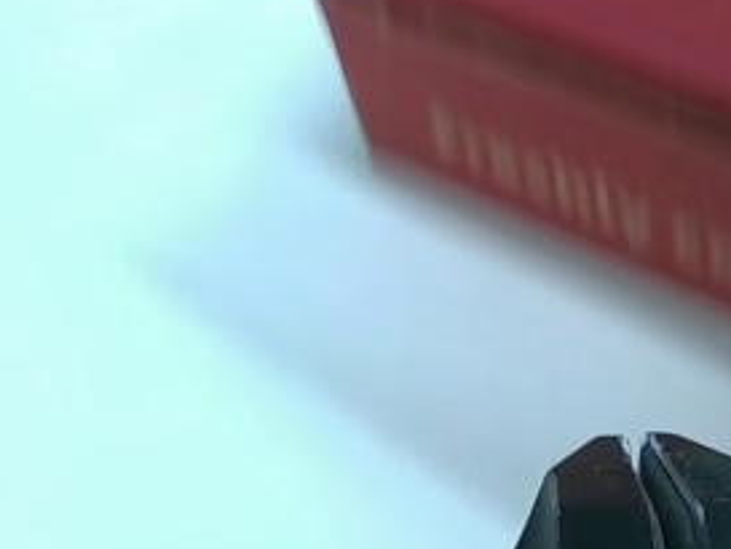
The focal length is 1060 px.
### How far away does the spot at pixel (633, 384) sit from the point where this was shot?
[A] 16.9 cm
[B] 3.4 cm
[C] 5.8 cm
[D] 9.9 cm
A

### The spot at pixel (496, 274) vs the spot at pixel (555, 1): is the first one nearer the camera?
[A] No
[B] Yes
A

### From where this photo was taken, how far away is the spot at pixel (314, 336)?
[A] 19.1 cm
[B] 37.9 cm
A

